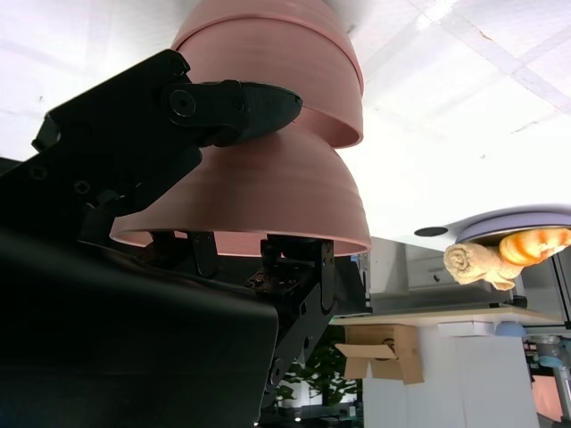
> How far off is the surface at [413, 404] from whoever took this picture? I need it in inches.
The camera is 73.5 in from the surface at [413, 404].
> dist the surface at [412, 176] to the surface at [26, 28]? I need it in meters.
Just about 0.392 m.
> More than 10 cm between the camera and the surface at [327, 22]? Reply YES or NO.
YES
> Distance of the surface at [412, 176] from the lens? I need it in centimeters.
Roughly 43.0 cm.
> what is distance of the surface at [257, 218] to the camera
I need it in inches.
About 5.0 in from the camera.
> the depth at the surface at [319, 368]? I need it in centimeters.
Looks like 345.7 cm.
